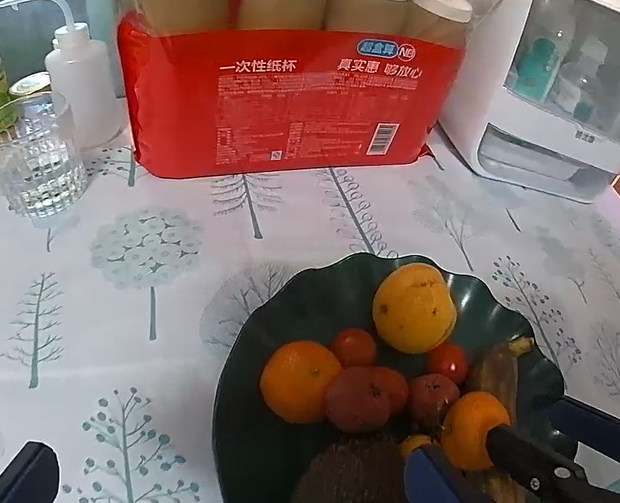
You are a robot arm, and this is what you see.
Operator: i need the depth for the surface at x=378, y=454
[a] 4 in
[b] 7 in
[c] 3 in
Robot: [b] 7 in
Operator: How far is the surface at x=402, y=258 from me, looking through this camera?
[a] 6 in
[b] 12 in
[c] 3 in
[d] 1 in
Robot: [b] 12 in
Operator: camera distance: the surface at x=365, y=168 less than the surface at x=487, y=270?
[a] Yes
[b] No
Robot: [b] No
Operator: Find the depth of the surface at x=354, y=317.
[a] 7 in
[b] 11 in
Robot: [b] 11 in
Operator: Distance from camera to the surface at x=191, y=269: does it exceed 7 in?
[a] No
[b] Yes
Robot: [b] Yes
Operator: Find the distance between the surface at x=246, y=147 and the camera.
[a] 29 in
[b] 13 in
Robot: [b] 13 in
Operator: From the surface at x=402, y=258, how far is the surface at x=487, y=270?
[a] 3 in
[b] 4 in
Robot: [b] 4 in
Operator: How much is the distance from the surface at x=191, y=269 to the surface at x=365, y=168?
[a] 4 in
[b] 8 in
Robot: [b] 8 in
